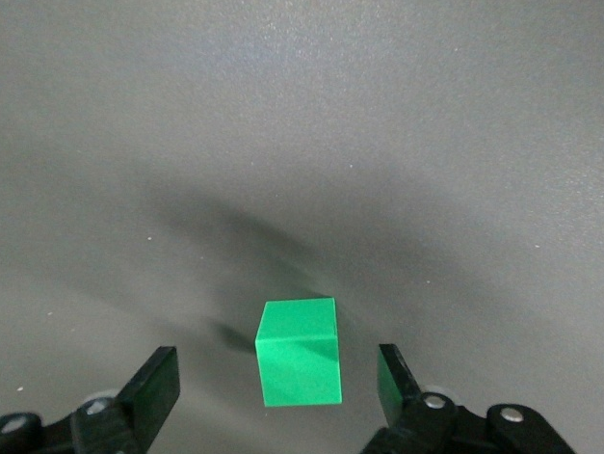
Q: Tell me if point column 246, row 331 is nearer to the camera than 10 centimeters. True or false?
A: False.
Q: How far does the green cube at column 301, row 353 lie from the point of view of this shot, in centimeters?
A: 15.9 centimeters.
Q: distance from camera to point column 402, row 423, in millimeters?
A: 95 millimeters.
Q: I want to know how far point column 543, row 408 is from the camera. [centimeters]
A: 20.0 centimeters.
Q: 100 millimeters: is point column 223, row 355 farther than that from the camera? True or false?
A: True.
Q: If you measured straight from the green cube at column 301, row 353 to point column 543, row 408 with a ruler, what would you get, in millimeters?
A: 145 millimeters.
